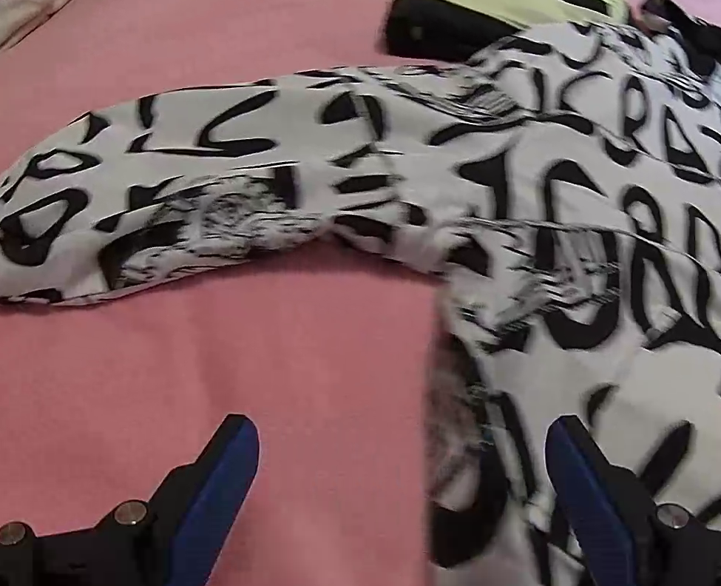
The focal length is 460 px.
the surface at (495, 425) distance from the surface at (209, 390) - 122 mm.
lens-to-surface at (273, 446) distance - 178 mm.
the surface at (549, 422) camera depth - 174 mm.
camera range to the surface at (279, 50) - 397 mm.
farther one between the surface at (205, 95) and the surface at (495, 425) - The surface at (205, 95).
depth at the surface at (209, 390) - 192 mm.
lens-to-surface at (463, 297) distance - 201 mm.
